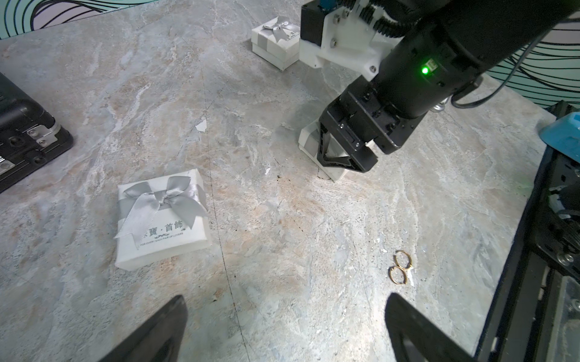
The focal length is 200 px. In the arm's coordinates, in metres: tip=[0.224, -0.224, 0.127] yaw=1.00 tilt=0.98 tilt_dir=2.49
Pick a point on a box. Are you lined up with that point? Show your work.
Box: pixel (278, 50)
Going straight down, the gripper lands at: (272, 302)
Error right in the picture ~ -0.001 m
Error up in the picture ~ 0.344 m
Picture right, in the arm's axes = (cos(yaw), sin(yaw)) = (cos(1.00), sin(1.00)) = (0.540, 0.841)
Picture up, in the arm's axes = (-sin(yaw), cos(yaw)) = (-0.841, 0.540)
Move = error right * picture right + error up * picture up = -0.001 * (0.540, 0.841) + 0.344 * (-0.841, 0.540) = (-0.290, 0.185) m
Target = tip + move = (0.224, -0.224) + (-0.290, 0.185) = (-0.066, -0.039) m
Length of the move = sqrt((-0.290)**2 + 0.185**2) = 0.344 m
Lined up (within 0.02 m)? 0.344 >= 0.02, so no
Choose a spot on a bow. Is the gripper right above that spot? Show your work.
Bow: pixel (282, 23)
Going straight down, the gripper lands at: (272, 302)
Error right in the picture ~ 0.004 m
Error up in the picture ~ 0.399 m
Picture right, in the arm's axes = (cos(yaw), sin(yaw)) = (cos(1.00), sin(1.00)) = (0.540, 0.841)
Picture up, in the arm's axes = (-sin(yaw), cos(yaw)) = (-0.841, 0.540)
Move = error right * picture right + error up * picture up = 0.004 * (0.540, 0.841) + 0.399 * (-0.841, 0.540) = (-0.333, 0.219) m
Target = tip + move = (0.224, -0.224) + (-0.333, 0.219) = (-0.109, -0.005) m
Length of the move = sqrt((-0.333)**2 + 0.219**2) = 0.399 m
Lined up (within 0.02 m)? 0.399 >= 0.02, so no
